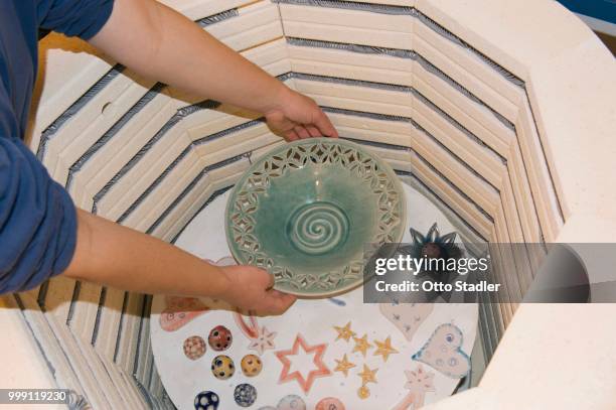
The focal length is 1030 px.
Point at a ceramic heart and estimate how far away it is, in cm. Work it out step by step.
Position in the image: (445, 352)
Edge pixels: (433, 333), (462, 377)
Span in pixels = √((462 − 433)² + (377 − 333)²) = 53 px
Real span ≈ 8.7 cm
Depth = focal length × real span ÷ span in pixels = 1030 × 8.7 ÷ 53 = 169.1 cm
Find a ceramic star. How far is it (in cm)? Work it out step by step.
Position in the image: (298, 374)
Edge pixels: (278, 382), (326, 345)
Span in pixels = √((326 − 278)² + (382 − 345)²) = 61 px
Real span ≈ 10.3 cm
Depth = focal length × real span ÷ span in pixels = 1030 × 10.3 ÷ 61 = 173.9 cm
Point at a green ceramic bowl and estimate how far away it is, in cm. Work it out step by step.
Position in the image: (315, 215)
Edge pixels: (228, 243), (400, 186)
Span in pixels = √((400 − 228)² + (243 − 186)²) = 181 px
Real span ≈ 31.0 cm
Depth = focal length × real span ÷ span in pixels = 1030 × 31.0 ÷ 181 = 176.4 cm
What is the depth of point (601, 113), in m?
1.47
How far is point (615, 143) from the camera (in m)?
1.44
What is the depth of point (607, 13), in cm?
209.0
